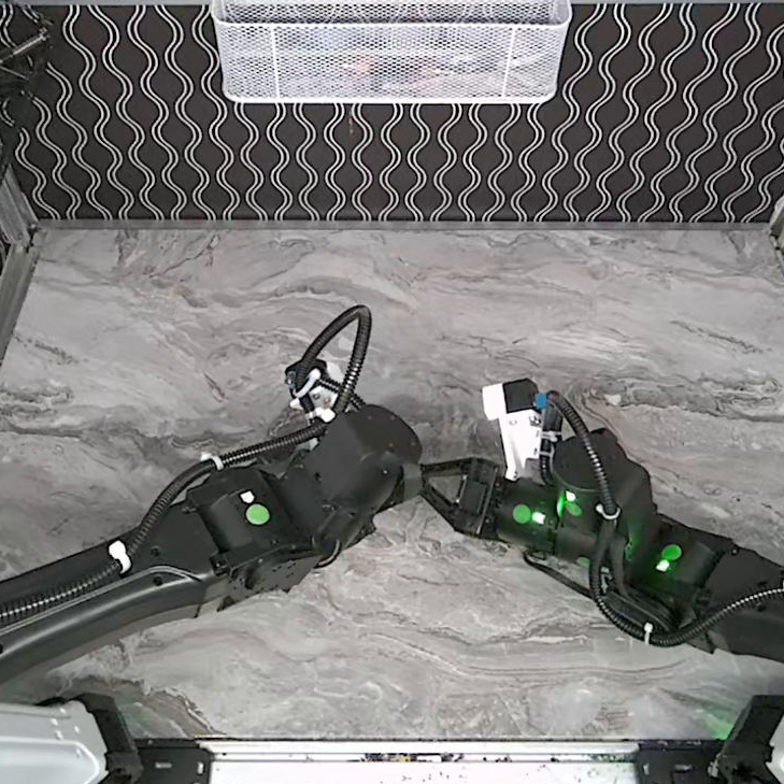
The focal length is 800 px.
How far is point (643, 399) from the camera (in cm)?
103.3
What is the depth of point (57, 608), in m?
0.459
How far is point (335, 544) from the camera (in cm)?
58.7
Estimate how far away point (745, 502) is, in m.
0.947
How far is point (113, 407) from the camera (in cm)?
102.6
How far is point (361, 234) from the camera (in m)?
1.222
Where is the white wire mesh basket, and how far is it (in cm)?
(458, 42), 96.2 cm
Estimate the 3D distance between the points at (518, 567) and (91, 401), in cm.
56.7
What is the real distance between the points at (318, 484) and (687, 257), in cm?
83.3
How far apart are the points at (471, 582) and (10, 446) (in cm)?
58.1
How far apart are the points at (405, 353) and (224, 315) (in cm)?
25.9
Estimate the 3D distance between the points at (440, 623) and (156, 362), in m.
0.492
